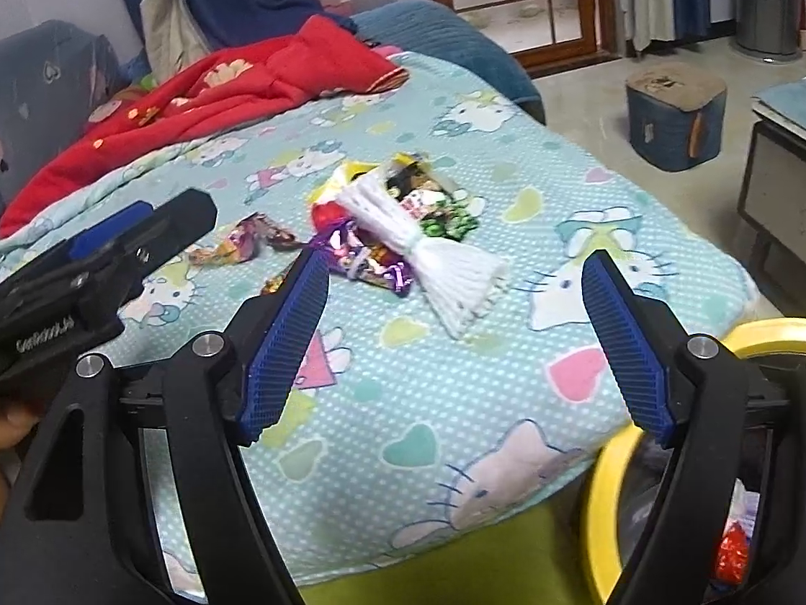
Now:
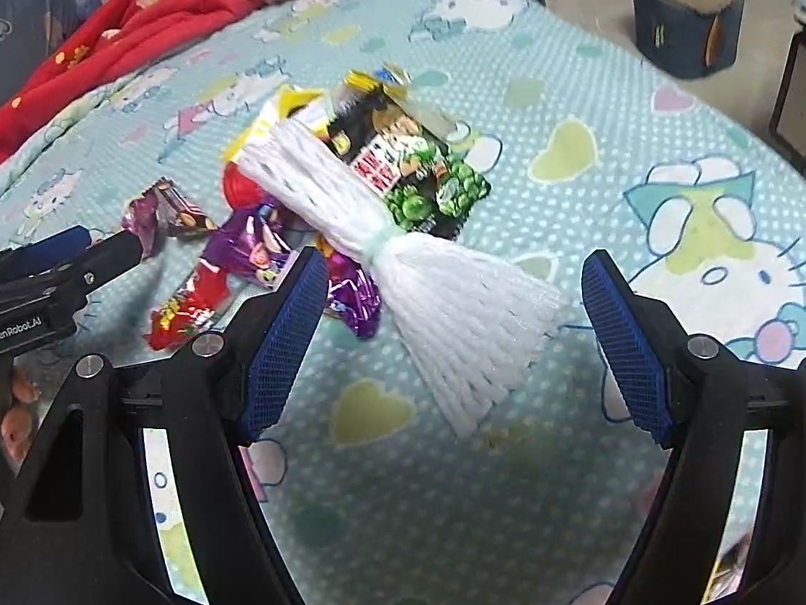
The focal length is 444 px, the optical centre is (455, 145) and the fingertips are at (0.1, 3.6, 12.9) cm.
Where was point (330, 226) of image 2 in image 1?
[390, 231]
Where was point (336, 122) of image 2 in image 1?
[389, 181]
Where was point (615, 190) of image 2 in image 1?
[550, 225]
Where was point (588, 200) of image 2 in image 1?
[535, 231]
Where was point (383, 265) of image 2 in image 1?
[418, 252]
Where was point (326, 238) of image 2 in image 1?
[382, 240]
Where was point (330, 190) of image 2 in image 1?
[390, 213]
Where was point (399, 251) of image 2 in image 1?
[427, 245]
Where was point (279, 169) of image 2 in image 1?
[361, 200]
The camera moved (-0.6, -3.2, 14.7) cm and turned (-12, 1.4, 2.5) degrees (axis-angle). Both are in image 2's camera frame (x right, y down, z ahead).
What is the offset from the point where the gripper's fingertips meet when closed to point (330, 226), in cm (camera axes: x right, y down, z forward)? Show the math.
Match in image 1: (390, 231)
Lens distortion: small
With the camera's turn undone = (390, 231) rotated by (12, -1.4, -2.5) degrees = (382, 140)
Disparity in y = 140 - 226 = -86 px
Pixels from centre = 140 - 145 = -5 px
Depth = (focal length * move down - pixels from centre * move ahead) / disparity = (444 * (-3.2) - (-5) * 14.7) / (-86) = (-1420.8 - (-73.5)) / (-86) = -1347.3 / (-86) = 15.7 cm
Right of the camera: about -4.6 cm
Down from the camera: about 2.9 cm
From the fingertips = (right, down, depth) - fingertips = (-4.6, 2.9, 15.7) - (0.1, 3.6, 12.9) = (-4.7, -0.7, 2.8) cm
Between the fingers? no
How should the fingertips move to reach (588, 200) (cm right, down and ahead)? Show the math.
Match in image 1: (535, 231)
Lens distortion: small
With the camera's turn undone = (535, 231) rotated by (12, -1.4, -2.5) degrees = (524, 134)
Disparity in y = 134 - 200 = -66 px
Pixels from centre = 134 - 145 = -11 px
Depth = (focal length * move down - pixels from centre * move ahead) / disparity = (444 * (-3.2) - (-11) * 14.7) / (-66) = (-1420.8 - (-161.7)) / (-66) = -1259.1 / (-66) = 19.1 cm
Right of the camera: about 6.0 cm
Down from the camera: about 2.5 cm
From the fingertips = (right, down, depth) - fingertips = (6.0, 2.5, 19.1) - (0.1, 3.6, 12.9) = (5.9, -1.1, 6.2) cm
Between the fingers? no
